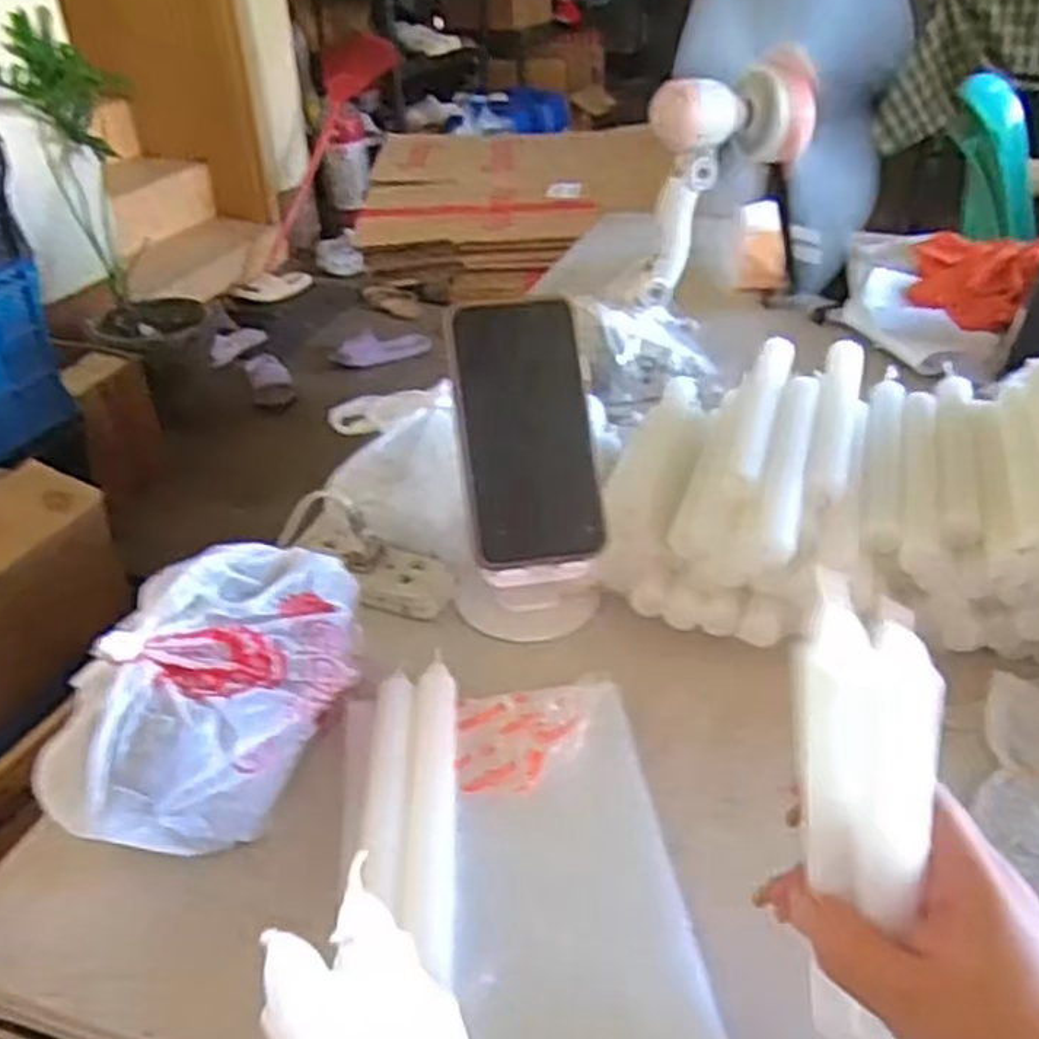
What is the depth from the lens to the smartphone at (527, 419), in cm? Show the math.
Opposite edges: (509, 301), (543, 567)
Physical size parallel to the image plane ≈ 15.6 cm
Size in the image = sqrt((543 - 509)^2 + (567 - 301)^2) = 268 px
Focal length ≈ 980 px
Depth = focal length * physical size / size in the image = 980 * 15.6 / 268 = 57.0 cm
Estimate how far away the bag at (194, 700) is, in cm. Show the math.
Opposite edges: (298, 547), (112, 845)
Physical size parallel to the image plane ≈ 18.4 cm
Size in the image = sqrt((298 - 112)^2 + (845 - 547)^2) = 351 px
Depth = focal length * physical size / size in the image = 980 * 18.4 / 351 = 51.4 cm
